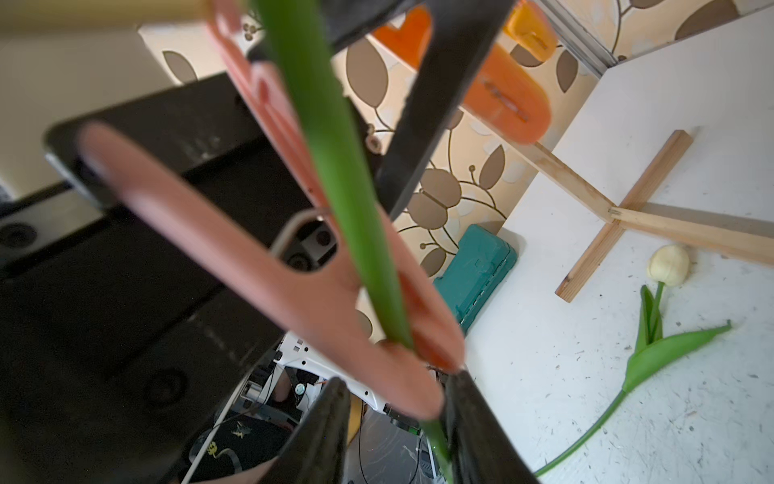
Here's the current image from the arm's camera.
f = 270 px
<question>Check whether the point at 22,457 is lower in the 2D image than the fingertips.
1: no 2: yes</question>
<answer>2</answer>
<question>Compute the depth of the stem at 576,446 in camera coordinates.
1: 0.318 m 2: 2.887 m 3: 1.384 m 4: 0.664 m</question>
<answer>1</answer>
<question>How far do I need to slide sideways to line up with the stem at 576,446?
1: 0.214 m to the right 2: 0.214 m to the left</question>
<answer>1</answer>
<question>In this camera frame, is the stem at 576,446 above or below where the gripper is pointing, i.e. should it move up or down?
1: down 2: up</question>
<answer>1</answer>
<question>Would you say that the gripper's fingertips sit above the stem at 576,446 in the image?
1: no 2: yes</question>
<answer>2</answer>
